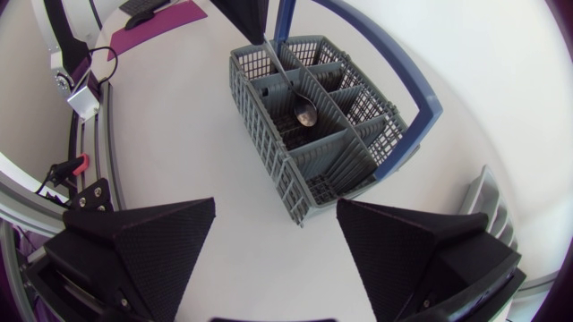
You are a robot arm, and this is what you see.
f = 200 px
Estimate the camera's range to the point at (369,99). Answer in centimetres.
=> 23.9
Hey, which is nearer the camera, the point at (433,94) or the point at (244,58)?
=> point at (433,94)
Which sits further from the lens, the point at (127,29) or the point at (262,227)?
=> point at (127,29)
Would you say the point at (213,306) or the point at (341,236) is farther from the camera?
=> point at (341,236)
